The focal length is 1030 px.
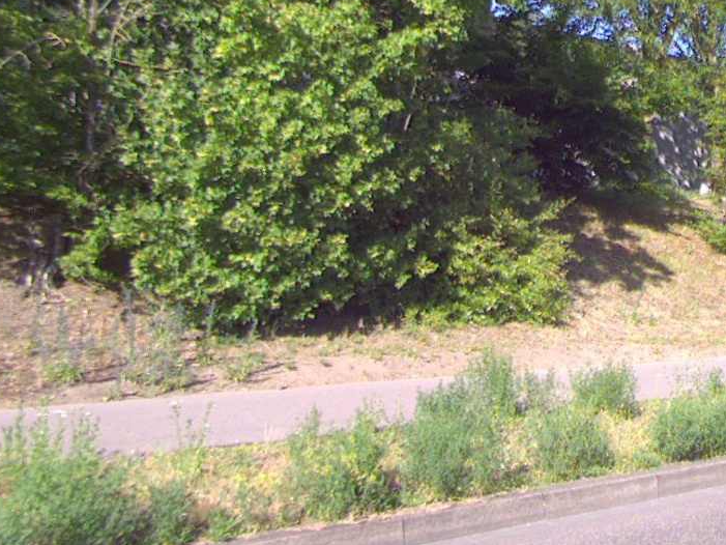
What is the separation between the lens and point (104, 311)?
1084 centimetres

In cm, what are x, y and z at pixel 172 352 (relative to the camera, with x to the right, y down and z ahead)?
(-171, 71, 998)

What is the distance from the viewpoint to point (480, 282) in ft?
42.2

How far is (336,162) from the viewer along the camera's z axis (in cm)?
1085

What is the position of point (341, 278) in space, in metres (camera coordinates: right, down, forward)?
(-0.22, 0.06, 12.93)

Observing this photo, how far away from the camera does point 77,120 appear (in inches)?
451

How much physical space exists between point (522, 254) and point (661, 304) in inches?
116

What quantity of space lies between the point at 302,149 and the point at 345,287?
173 centimetres

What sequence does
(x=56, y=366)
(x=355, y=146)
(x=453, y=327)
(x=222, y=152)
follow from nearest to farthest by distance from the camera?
(x=56, y=366)
(x=222, y=152)
(x=355, y=146)
(x=453, y=327)

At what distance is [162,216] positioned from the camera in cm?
1034

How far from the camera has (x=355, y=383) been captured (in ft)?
32.3

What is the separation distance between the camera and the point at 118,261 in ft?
39.3

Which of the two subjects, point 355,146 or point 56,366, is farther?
point 355,146

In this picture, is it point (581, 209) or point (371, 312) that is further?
point (581, 209)

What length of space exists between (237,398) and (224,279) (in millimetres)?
1747

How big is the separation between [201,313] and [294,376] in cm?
118

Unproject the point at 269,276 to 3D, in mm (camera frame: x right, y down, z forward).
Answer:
(-897, 31, 10732)

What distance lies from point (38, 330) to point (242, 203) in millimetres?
2171

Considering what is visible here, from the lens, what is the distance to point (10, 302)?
34.9 ft

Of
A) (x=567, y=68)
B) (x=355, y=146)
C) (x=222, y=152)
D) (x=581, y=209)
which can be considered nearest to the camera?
(x=222, y=152)

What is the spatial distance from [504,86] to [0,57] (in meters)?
8.89

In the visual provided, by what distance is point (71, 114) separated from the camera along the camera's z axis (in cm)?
1225

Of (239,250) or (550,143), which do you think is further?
(550,143)
